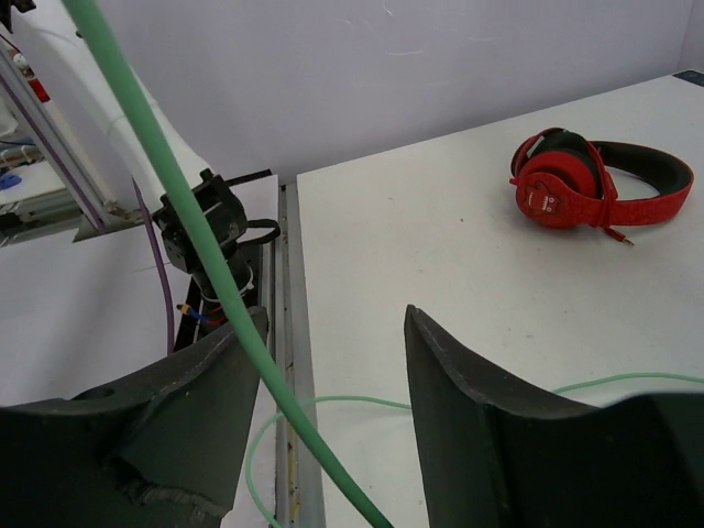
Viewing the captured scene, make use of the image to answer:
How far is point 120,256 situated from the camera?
26.31 inches

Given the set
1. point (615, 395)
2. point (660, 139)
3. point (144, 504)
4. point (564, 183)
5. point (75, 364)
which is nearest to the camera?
point (144, 504)

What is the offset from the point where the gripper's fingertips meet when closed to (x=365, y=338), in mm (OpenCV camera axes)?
(20, 51, 283)

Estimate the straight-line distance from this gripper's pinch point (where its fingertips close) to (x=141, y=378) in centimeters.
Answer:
7.4

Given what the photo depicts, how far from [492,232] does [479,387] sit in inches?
18.15

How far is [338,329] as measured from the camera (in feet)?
1.476

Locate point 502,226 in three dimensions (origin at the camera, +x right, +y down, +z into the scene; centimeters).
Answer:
(18.2, -5.4, 52.2)

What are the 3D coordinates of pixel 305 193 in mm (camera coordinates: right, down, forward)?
(-76, -125, 694)

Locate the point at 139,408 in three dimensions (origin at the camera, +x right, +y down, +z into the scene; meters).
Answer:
(-0.031, 0.020, 0.063)

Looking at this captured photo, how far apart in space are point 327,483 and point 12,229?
2.882ft

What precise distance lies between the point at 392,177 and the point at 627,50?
469 millimetres

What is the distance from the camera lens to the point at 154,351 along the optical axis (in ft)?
1.598

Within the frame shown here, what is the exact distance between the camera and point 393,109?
731 millimetres

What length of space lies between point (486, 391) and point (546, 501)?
27 mm

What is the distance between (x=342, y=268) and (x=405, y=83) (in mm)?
369

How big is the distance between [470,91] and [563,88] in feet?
0.562

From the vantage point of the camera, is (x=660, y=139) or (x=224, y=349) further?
(x=660, y=139)

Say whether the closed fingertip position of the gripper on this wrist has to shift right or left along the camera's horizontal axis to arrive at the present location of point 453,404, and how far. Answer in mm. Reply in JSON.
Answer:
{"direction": "right", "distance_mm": 26}

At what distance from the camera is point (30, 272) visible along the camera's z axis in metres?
0.697

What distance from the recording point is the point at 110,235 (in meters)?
0.730

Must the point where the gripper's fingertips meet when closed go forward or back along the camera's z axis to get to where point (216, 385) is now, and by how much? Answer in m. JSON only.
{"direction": "back", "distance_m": 0.057}

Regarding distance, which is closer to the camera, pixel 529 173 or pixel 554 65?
pixel 529 173

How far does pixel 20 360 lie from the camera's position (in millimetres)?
529

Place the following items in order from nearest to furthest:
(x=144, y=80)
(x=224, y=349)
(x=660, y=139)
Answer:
(x=224, y=349) < (x=660, y=139) < (x=144, y=80)

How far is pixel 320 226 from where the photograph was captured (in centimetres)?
60.8

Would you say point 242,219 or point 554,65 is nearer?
point 242,219

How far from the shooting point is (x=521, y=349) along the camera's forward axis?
1.254ft
